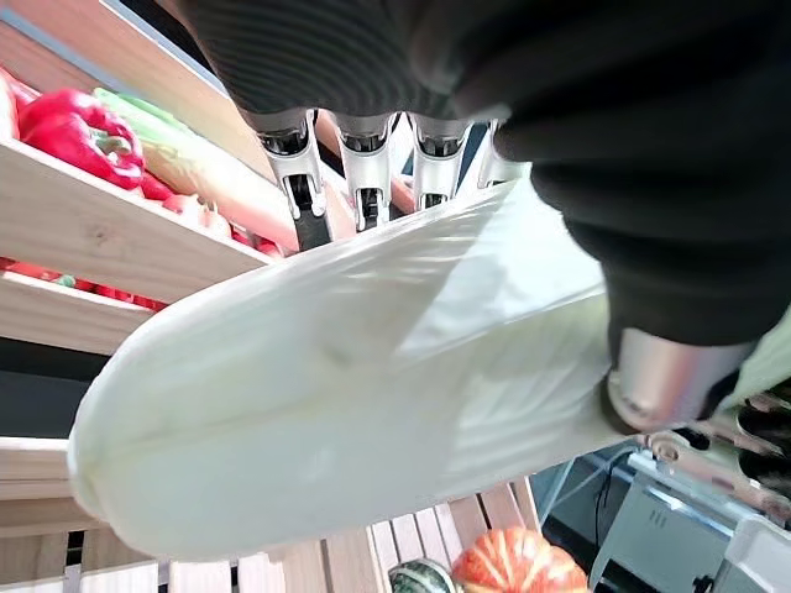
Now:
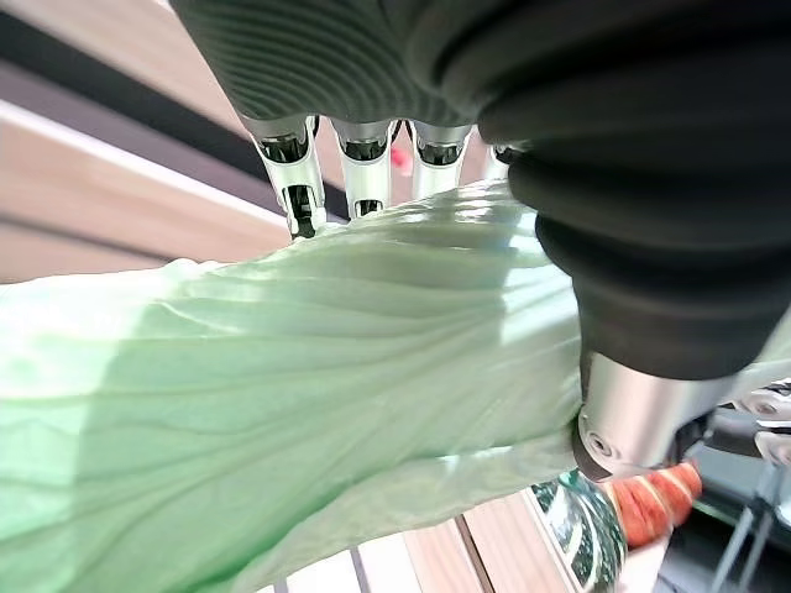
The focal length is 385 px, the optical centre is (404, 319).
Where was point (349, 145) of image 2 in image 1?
on the gripper
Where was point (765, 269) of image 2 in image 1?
on the gripper
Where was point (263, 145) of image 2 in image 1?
on the gripper
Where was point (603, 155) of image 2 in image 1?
on the gripper
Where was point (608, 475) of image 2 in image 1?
on the gripper
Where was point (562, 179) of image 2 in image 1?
on the gripper
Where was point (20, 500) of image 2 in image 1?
out of view
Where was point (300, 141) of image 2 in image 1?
on the gripper
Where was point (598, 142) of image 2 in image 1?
on the gripper
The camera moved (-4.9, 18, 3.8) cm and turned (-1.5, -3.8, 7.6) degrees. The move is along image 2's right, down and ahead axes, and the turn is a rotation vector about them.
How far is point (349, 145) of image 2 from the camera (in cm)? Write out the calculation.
In image 1: it moves with the camera, so can't triangulate
Depth by eye ≈ 11.6 cm
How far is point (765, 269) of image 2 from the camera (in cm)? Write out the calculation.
In image 1: it moves with the camera, so can't triangulate
Depth by eye ≈ 5.1 cm
